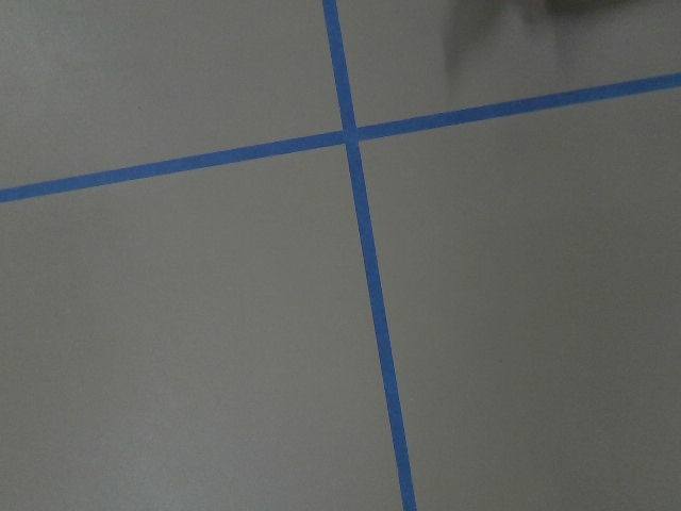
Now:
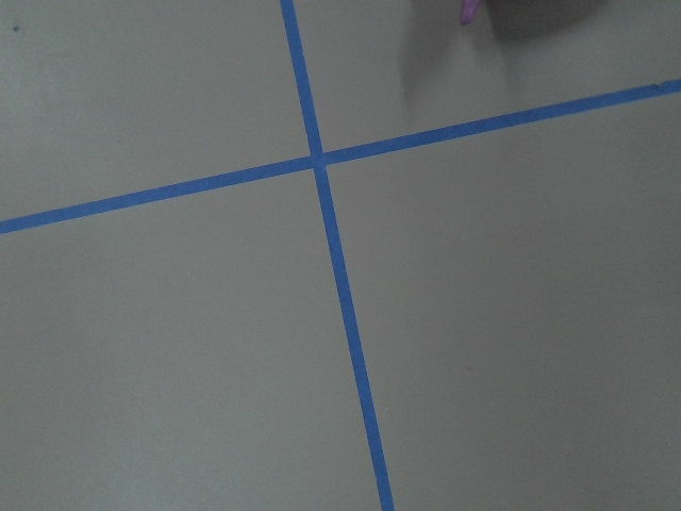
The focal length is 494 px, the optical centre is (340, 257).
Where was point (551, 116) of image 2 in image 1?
[604, 97]
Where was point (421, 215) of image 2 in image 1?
[458, 199]
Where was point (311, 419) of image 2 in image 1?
[331, 409]
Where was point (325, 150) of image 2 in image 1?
[358, 125]
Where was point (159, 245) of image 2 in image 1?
[178, 220]
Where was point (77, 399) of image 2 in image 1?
[87, 378]
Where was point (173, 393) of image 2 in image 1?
[189, 376]
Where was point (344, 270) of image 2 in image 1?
[373, 255]
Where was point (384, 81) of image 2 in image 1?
[425, 52]
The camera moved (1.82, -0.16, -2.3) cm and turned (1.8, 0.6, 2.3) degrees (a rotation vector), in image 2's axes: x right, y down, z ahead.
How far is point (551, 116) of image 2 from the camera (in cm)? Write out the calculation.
In image 1: (604, 97)
Lens distortion: small
Corrected for the turn = (604, 97) rotated by (-1.8, -0.6, -2.3) degrees = (589, 105)
Shift in x = 589 - 551 = 38 px
Pixels from centre = 589 - 340 = 249 px
Depth = (focal length * move right - pixels from centre * move ahead) / shift = (494 * 1.82 - 249 * (-2.3)) / 38 = (899.08 - (-572.7)) / 38 = 1471.78 / 38 = 38.7 cm
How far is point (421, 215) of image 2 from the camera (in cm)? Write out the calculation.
In image 1: (458, 199)
Lens distortion: small
Corrected for the turn = (458, 199) rotated by (-1.8, -0.6, -2.3) degrees = (450, 210)
Shift in x = 450 - 421 = 29 px
Pixels from centre = 450 - 340 = 110 px
Depth = (focal length * move right - pixels from centre * move ahead) / shift = (494 * 1.82 - 110 * (-2.3)) / 29 = (899.08 - (-253)) / 29 = 1152.08 / 29 = 39.7 cm
